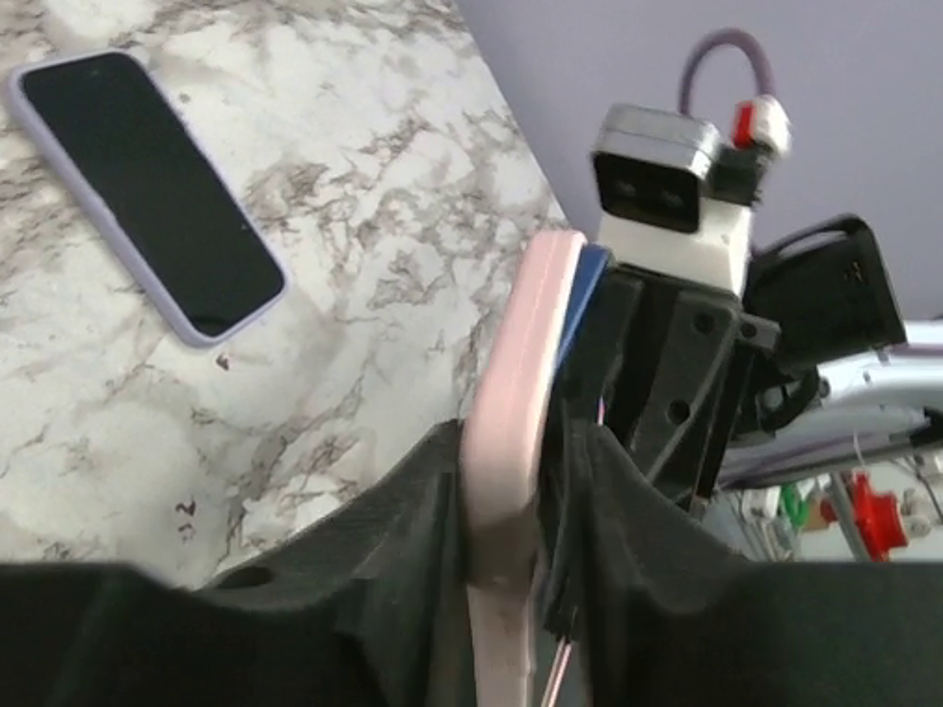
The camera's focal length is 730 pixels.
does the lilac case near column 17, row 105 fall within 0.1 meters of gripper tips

No

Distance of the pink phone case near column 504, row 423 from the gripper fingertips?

I'd put it at 29 millimeters.

